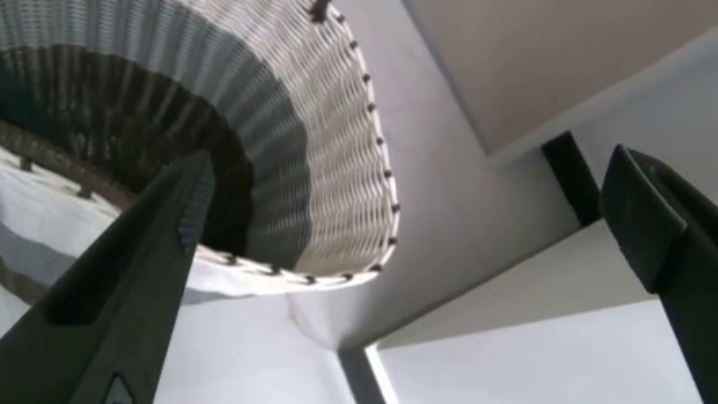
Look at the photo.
Identify the one closer to the camera: the spot at <44, 39> or the spot at <642, 140>.
Answer: spot at <44, 39>
Identify the one closer to the camera: the spot at <261, 357> or the spot at <556, 65>.
Answer: spot at <261, 357>
Identify the one closer to the camera: the spot at <91, 209> or the spot at <590, 80>.
Answer: spot at <91, 209>
please estimate depth for the spot at <541, 259>
In millimeters, please.
Answer: 997
how far the spot at <642, 140> from the spot at <556, 65>
In millimeters, please.
Answer: 254
How far does the spot at <91, 209> sit from the spot at <541, 259>, in millimeters?
Answer: 850
For the log: distance between the spot at <44, 39> and the spot at <261, 357>, in millimeters?
Answer: 540
